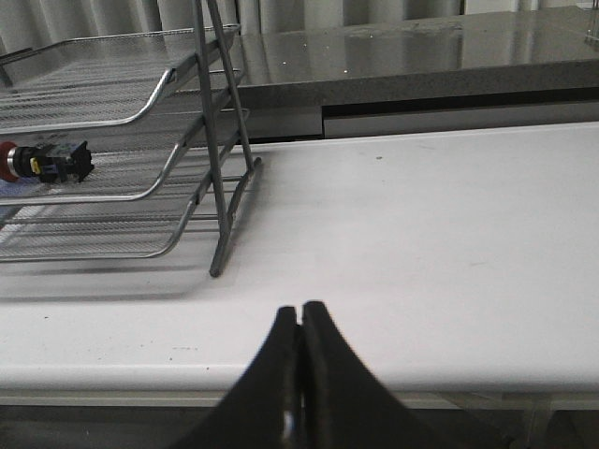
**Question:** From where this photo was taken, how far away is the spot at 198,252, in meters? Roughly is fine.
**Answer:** 0.48 meters.

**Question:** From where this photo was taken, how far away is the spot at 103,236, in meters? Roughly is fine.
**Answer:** 0.52 meters.

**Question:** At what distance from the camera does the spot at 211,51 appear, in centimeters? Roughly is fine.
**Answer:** 48 centimeters.

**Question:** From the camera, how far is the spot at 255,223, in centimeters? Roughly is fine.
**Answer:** 52 centimeters.

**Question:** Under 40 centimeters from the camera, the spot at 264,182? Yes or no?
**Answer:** No.

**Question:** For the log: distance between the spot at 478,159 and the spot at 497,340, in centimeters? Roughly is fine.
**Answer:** 33 centimeters.

